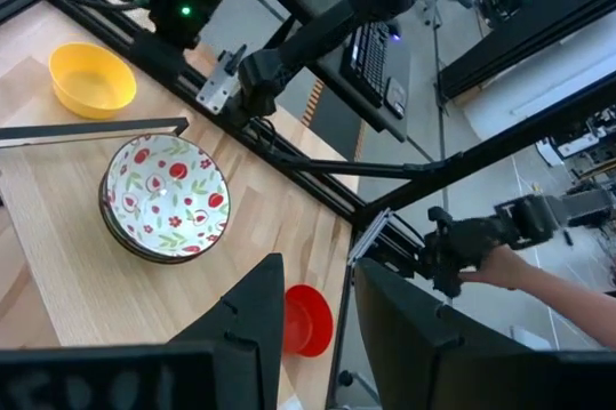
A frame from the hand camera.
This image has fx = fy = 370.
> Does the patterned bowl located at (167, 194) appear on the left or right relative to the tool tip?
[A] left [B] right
[A] left
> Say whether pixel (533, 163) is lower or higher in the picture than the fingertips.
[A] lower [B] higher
[B] higher
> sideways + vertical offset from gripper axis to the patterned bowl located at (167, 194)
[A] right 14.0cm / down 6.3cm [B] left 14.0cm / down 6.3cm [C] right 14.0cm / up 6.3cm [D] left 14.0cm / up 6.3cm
[B] left 14.0cm / down 6.3cm
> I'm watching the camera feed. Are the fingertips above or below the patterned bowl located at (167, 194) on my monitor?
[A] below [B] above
[A] below
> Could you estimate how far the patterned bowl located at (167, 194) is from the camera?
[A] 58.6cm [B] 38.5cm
[B] 38.5cm
